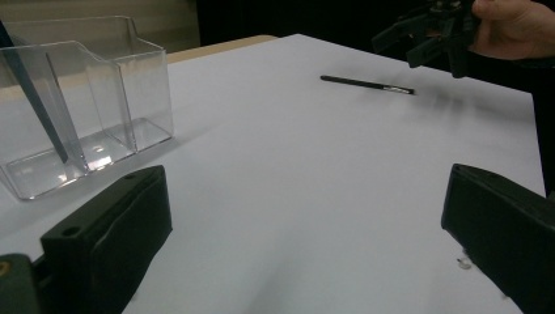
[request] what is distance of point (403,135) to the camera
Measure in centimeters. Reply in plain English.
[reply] It's 34.1 cm away.
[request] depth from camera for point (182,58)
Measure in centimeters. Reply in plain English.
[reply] 53.9 cm, roughly.
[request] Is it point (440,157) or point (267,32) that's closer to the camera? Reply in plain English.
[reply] point (440,157)
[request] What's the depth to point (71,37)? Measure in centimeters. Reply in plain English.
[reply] Estimated at 22.6 cm.
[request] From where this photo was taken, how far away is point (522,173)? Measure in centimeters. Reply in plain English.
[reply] It's about 30.2 cm away.
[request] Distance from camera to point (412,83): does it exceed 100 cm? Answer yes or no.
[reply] no
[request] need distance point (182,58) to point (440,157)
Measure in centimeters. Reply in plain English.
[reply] Just about 46.7 cm.
